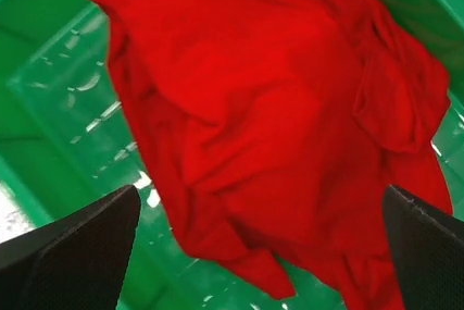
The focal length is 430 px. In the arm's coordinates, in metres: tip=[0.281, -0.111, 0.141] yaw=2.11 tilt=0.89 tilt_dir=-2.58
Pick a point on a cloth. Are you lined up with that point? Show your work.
Cloth: at (276, 93)
Going straight down, the gripper lands at: (264, 183)
Offset right in the image ≈ 0.005 m
Offset up in the image ≈ 0.042 m
Image right, in the arm's axes = (cos(yaw), sin(yaw)) = (cos(2.11), sin(2.11)) = (-0.513, 0.858)
Image up, in the arm's axes = (-sin(yaw), cos(yaw)) = (-0.858, -0.513)
Move = offset right × image right + offset up × image up = 0.005 × (-0.513, 0.858) + 0.042 × (-0.858, -0.513) = (-0.039, -0.017) m
New position = tip + move = (0.281, -0.111) + (-0.039, -0.017) = (0.242, -0.128) m
Distance to move = √((-0.039)² + (-0.017)²) = 0.043 m
Lined up (within 0.02 m)? 0.043 ≥ 0.02, so no
